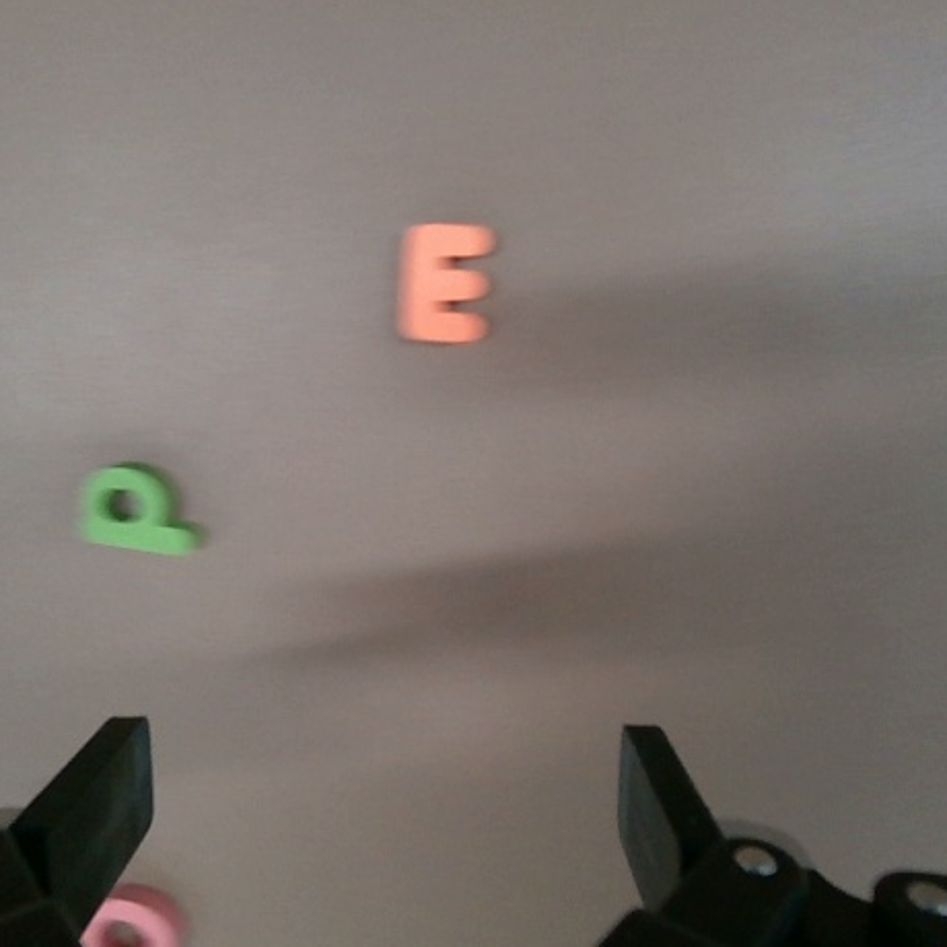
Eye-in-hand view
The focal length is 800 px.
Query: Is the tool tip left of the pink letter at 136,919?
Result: no
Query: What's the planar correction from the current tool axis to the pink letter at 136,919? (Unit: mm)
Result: left: 92, then down: 103
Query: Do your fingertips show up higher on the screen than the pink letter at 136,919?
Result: yes
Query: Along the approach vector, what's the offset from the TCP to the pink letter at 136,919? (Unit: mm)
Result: 97
